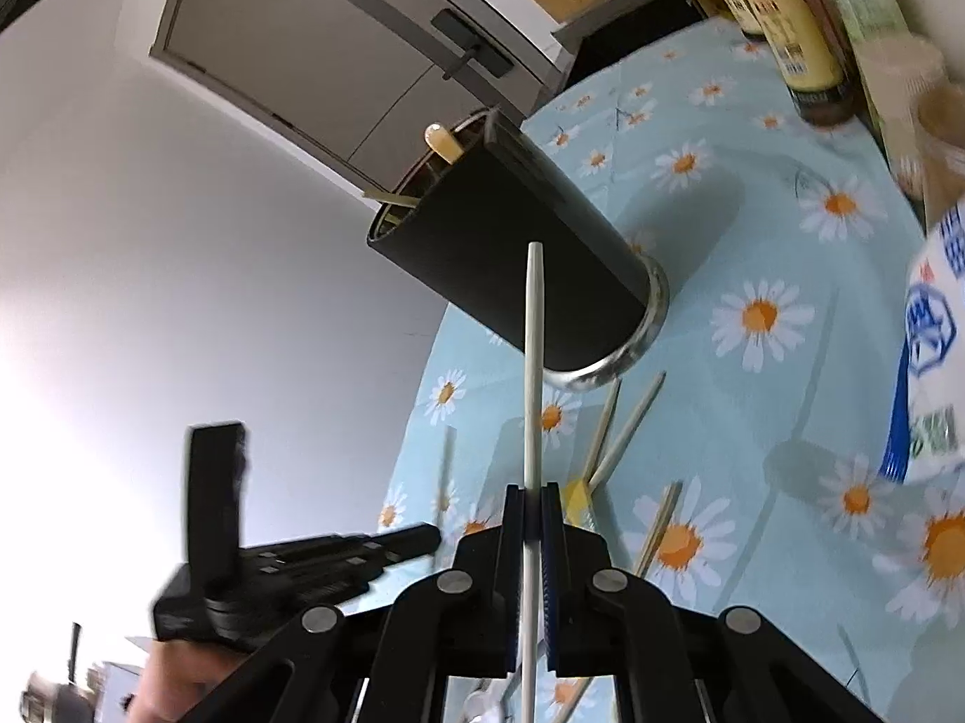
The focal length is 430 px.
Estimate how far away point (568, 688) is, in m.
0.194
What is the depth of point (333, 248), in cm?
146.4
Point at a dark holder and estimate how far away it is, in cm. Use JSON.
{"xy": [480, 213], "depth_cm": 19.2}
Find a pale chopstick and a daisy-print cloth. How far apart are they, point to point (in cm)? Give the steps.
Pale chopstick: pixel (616, 451), depth: about 24.5 cm
Daisy-print cloth: pixel (784, 235), depth: about 22.2 cm
Gap in the image plane: about 17.1 cm
Depth gap = 24.5 - 22.2 = 2.3 cm
Distance = sqrt(gap in the image plane^2 + depth gap^2) = sqrt(17.1^2 + 2.3^2) = 17.3 cm
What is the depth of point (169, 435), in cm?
96.2
